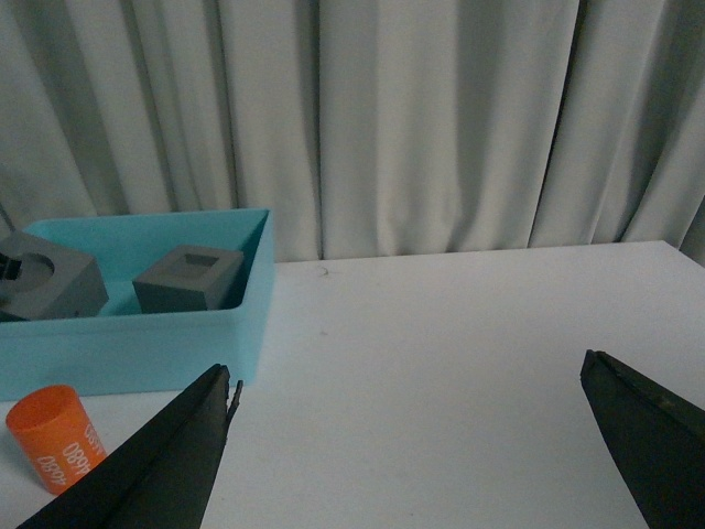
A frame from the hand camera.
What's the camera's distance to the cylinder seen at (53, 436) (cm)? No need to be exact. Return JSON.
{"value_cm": 33}
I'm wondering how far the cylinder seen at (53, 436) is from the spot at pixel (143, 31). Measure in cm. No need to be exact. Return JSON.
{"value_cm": 43}
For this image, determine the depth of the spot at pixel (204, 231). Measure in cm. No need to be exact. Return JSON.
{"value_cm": 61}
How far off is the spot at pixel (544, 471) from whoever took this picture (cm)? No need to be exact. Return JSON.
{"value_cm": 37}
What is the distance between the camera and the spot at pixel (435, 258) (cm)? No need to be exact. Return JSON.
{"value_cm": 69}
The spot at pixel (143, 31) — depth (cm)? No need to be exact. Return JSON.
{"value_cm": 49}
